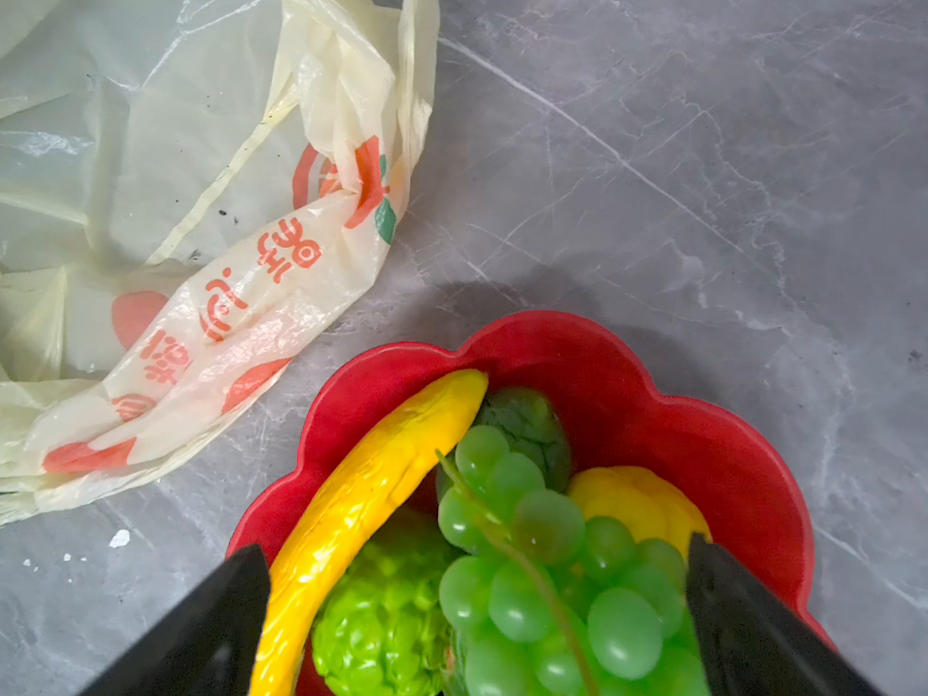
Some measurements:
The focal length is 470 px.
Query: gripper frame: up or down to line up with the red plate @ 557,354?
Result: Down
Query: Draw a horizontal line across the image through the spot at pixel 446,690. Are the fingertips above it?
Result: Yes
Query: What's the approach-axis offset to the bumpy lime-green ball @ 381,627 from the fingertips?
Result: Approximately 4.5 cm
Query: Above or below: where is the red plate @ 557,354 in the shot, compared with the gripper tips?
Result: Above
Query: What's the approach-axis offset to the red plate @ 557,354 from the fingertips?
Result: Approximately 11.4 cm
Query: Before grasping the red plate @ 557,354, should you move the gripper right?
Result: Yes
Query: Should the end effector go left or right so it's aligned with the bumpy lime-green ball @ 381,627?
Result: Left
